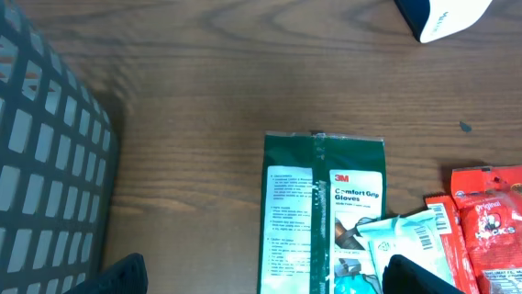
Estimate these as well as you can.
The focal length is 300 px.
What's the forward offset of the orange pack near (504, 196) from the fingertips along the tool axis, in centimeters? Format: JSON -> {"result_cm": 19.0}
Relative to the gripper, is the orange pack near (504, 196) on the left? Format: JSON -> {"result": false}
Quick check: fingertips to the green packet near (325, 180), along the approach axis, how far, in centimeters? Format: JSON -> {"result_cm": 22.1}
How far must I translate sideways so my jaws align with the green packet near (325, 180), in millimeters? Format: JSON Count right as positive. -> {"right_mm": 70}
